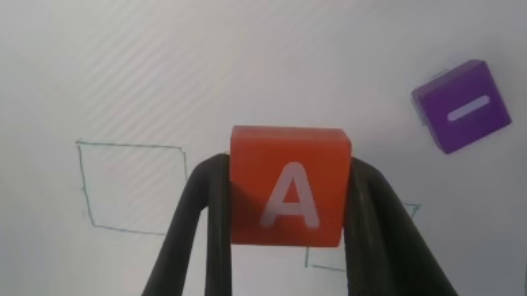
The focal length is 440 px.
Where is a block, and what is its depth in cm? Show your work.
Pixel: (287, 160)
Endpoints: (287, 245), (291, 128)
Span in pixels = √((291 - 287)² + (245 - 128)²) = 117 px
True span ≈ 3.1 cm
Distance from the camera = focal length · true span / span in pixels = 440 · 3.1 / 117 = 11.7 cm
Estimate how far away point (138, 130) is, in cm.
22.1
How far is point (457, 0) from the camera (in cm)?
18.6
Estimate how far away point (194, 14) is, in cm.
20.0
